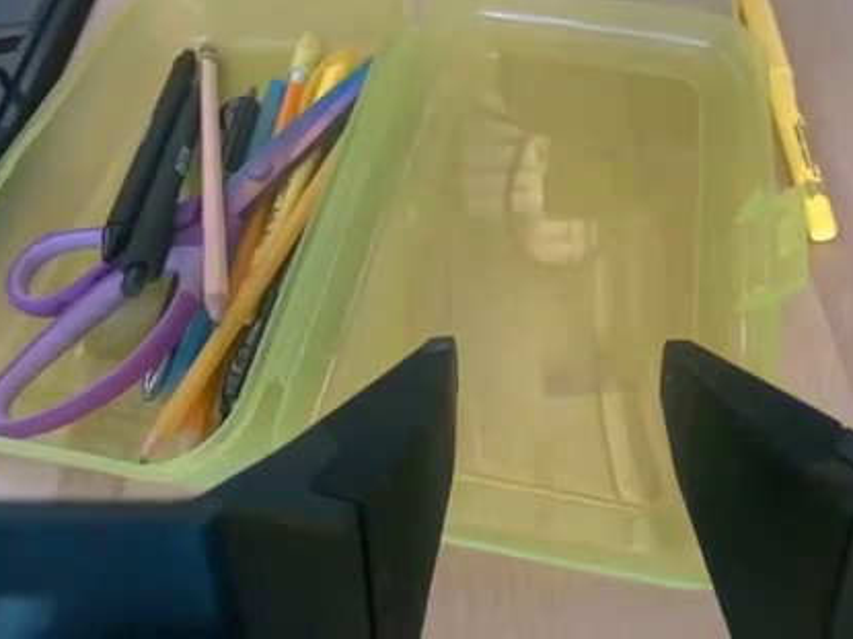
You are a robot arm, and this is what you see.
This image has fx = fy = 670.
From the hand's current position, the school supplies seen at (194, 208) is to the left.
In camera coordinates, the school supplies seen at (194, 208) has a depth of 243mm.
